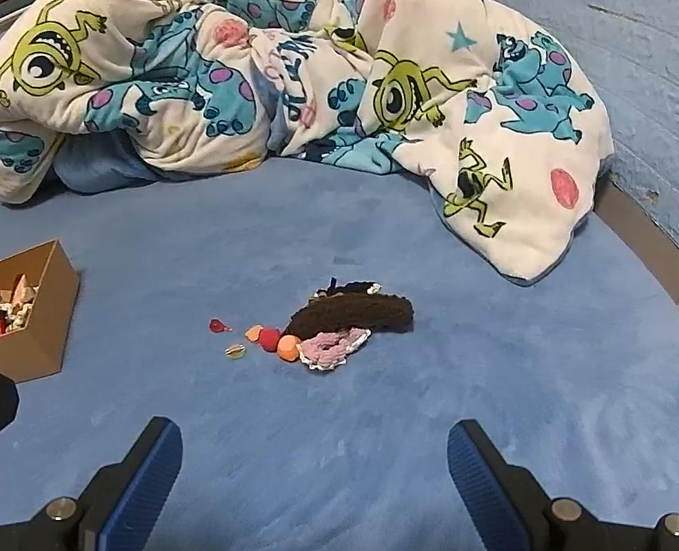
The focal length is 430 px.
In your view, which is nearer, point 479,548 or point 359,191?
point 479,548

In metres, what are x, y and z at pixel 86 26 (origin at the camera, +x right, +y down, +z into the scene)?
(-0.401, -0.420, 0.512)

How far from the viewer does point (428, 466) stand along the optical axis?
1.034ft

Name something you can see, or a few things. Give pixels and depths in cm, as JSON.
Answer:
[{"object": "striped bead", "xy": [235, 351], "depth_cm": 42.1}, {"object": "orange ball", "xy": [288, 346], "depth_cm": 40.6}, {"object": "brown cardboard box", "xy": [45, 337], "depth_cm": 39.6}, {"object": "crumpled cartoon-print blanket", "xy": [294, 58], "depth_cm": 70.9}]

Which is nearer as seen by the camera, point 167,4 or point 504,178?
point 504,178

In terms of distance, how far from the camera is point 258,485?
0.31 m

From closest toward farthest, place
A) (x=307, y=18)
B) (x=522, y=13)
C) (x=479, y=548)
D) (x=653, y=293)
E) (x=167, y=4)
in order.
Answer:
1. (x=479, y=548)
2. (x=653, y=293)
3. (x=167, y=4)
4. (x=307, y=18)
5. (x=522, y=13)

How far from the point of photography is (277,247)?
553 millimetres

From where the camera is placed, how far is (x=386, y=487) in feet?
1.00

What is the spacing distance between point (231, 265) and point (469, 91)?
1.583 feet

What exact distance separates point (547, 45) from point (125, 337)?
0.83m

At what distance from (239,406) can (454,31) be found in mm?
679

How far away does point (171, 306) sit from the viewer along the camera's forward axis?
482 millimetres

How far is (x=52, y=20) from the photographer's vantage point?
48.8cm

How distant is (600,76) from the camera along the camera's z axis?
2.072ft

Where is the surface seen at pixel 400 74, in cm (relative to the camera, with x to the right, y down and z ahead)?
(11.3, -36.4, 69.8)

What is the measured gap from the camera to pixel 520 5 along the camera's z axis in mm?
804

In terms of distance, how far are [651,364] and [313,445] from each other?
0.37 meters
